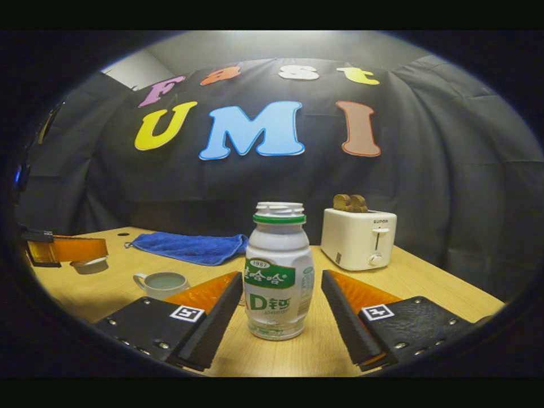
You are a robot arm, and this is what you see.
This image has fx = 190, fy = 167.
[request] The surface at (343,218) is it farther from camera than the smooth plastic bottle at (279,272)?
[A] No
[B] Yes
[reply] B
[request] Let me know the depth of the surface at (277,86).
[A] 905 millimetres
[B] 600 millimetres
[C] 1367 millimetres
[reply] B
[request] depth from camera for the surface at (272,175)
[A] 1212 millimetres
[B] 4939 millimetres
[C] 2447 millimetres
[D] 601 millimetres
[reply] D
